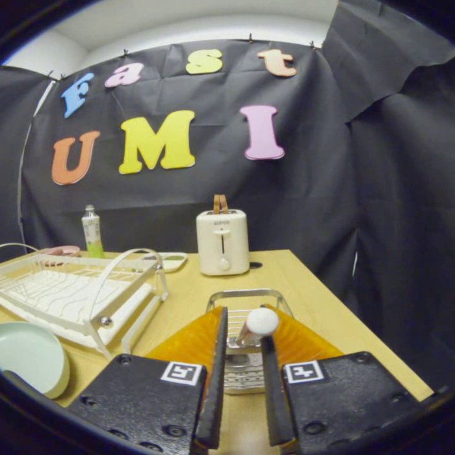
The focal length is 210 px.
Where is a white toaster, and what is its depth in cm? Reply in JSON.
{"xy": [221, 228], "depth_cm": 47.7}
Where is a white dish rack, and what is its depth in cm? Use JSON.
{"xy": [74, 294], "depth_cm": 28.9}
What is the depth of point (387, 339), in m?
0.49
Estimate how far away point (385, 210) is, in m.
0.62
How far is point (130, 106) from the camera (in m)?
0.72
